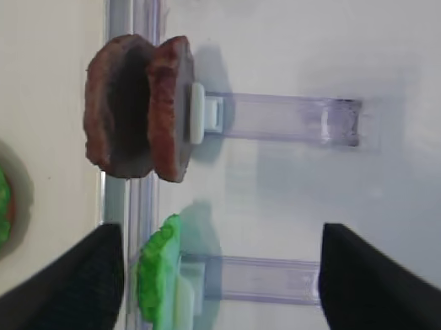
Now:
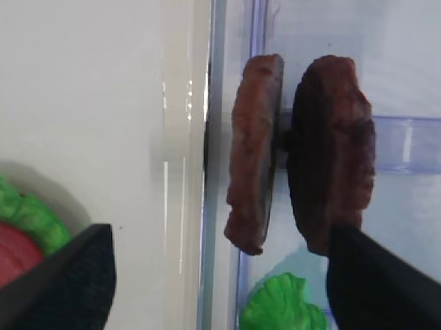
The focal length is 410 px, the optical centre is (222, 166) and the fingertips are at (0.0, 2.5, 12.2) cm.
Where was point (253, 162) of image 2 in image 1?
[93, 97]
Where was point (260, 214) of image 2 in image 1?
[104, 135]
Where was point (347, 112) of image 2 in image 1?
[157, 62]
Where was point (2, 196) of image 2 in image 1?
out of view
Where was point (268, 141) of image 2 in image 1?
[104, 83]
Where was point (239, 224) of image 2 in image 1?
[91, 144]
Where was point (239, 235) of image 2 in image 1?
[93, 153]
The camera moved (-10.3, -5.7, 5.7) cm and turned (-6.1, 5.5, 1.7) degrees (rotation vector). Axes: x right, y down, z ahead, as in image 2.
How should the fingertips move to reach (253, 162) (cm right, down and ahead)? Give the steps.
Same point in image 1: (93, 97)
Lens distortion: small
With the camera's turn undone = (93, 97) rotated by (6.1, -5.5, -1.7) degrees = (42, 52)
Parallax in x = 42 − 253 = -211 px
Pixels from centre = 42 − 222 = -180 px
Depth = (focal length × move right − pixels from centre × move ahead) / parallax = (410 × (-10.3) − (-180) × 5.7) / (-211) = (-4223 − (-1026)) / (-211) = -3197 / (-211) = 15.2 cm
Right of the camera = (x − centre x) × depth / focal length = (253 − 222) × 15.2 / 410 = 1.1 cm
Down from the camera = (y − centre y) × depth / focal length = (162 − 166) × 15.2 / 410 = -0.1 cm
From the fingertips = (right, down, depth) − fingertips = (1.1, -0.1, 15.2) − (0.0, 2.5, 12.2) = (1.1, -2.6, 3.0) cm
Would closing now pinch that exact spot? no
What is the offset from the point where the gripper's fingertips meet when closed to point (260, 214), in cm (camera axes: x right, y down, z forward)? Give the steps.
Same point in image 1: (104, 135)
Lens distortion: small
With the camera's turn undone = (104, 135) rotated by (6.1, -5.5, -1.7) degrees = (56, 93)
Parallax in x = 56 − 260 = -204 px
Pixels from centre = 56 − 222 = -166 px
Depth = (focal length × move right − pixels from centre × move ahead) / parallax = (410 × (-10.3) − (-166) × 5.7) / (-204) = (-4223 − (-946.2)) / (-204) = -3276.8 / (-204) = 16.1 cm
Right of the camera = (x − centre x) × depth / focal length = (260 − 222) × 16.1 / 410 = 1.5 cm
Down from the camera = (y − centre y) × depth / focal length = (214 − 166) × 16.1 / 410 = 1.9 cm
From the fingertips = (right, down, depth) − fingertips = (1.5, 1.9, 16.1) − (0.0, 2.5, 12.2) = (1.5, -0.6, 3.9) cm
Would closing now pinch that exact spot? no
